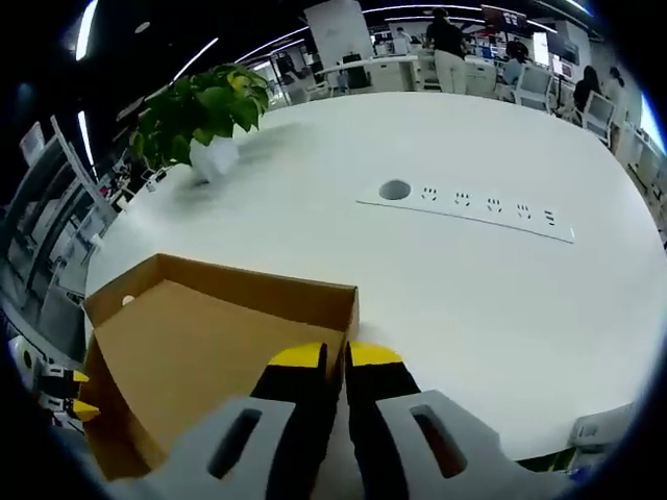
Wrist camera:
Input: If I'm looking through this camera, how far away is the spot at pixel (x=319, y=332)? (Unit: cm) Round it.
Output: 16
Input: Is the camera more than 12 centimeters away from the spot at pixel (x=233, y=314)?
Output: Yes.
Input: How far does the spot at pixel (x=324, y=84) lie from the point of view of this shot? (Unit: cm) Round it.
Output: 227
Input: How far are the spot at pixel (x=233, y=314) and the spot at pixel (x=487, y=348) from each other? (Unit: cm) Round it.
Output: 22
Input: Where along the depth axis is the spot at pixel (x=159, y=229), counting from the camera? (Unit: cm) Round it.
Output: 42
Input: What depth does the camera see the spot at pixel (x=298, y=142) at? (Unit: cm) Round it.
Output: 46
